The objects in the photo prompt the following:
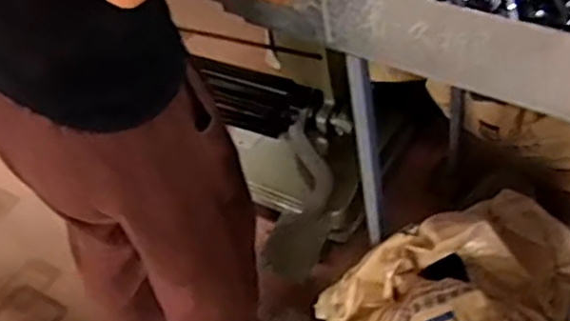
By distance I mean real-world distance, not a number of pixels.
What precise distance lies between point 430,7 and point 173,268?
1.842 feet

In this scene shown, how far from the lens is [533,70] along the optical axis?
818 mm

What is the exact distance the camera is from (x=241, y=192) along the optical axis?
3.852 feet

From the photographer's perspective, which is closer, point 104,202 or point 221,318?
point 104,202

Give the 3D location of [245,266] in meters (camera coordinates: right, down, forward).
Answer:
(-0.069, 0.192, 1.302)

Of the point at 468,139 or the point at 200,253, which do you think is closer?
the point at 200,253

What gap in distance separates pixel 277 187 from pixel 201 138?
0.808 m

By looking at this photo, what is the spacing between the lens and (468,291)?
1101 mm

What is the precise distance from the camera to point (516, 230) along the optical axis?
4.602 feet

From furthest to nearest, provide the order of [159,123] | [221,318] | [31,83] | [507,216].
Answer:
[507,216] > [221,318] > [159,123] > [31,83]

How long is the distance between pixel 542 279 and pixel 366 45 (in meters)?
0.739

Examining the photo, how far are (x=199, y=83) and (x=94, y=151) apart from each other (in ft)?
0.632

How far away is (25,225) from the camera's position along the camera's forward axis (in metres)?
1.968

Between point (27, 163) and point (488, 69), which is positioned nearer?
point (488, 69)

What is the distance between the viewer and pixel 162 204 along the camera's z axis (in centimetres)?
99.9

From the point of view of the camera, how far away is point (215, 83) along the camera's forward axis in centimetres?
131.1

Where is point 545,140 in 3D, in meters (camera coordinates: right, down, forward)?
(0.560, -0.042, 1.443)

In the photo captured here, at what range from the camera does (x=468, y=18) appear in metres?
0.812

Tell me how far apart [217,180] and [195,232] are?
8.8cm

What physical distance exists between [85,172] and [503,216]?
2.839ft

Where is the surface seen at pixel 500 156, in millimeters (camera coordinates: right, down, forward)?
(496, -8, 1560)

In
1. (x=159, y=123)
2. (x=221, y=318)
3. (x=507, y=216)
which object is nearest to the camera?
(x=159, y=123)

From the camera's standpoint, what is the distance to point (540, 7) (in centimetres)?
82.4
